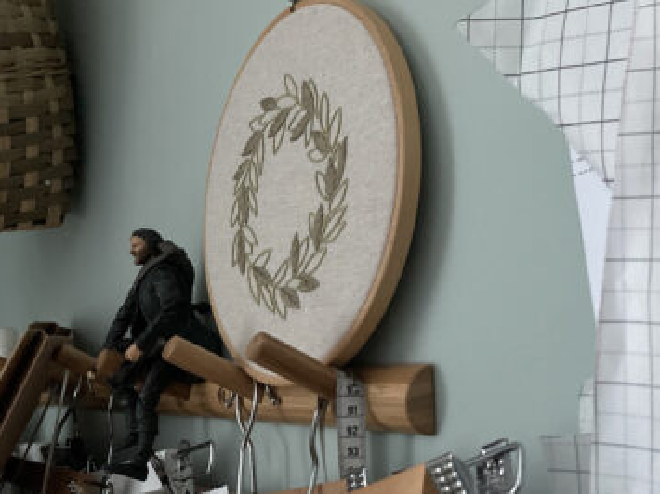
Query: Next: overall length of the oval embroidery hoop. (Unit: centimeters) Tell me briefly.
Result: Probably 20.5 cm.
Query: What's the straight distance from the mini action figure at column 149, row 338 over to the wooden plank at column 298, row 405? (Unit: centimeters) Tell me briefly.
Result: About 11.9 cm.
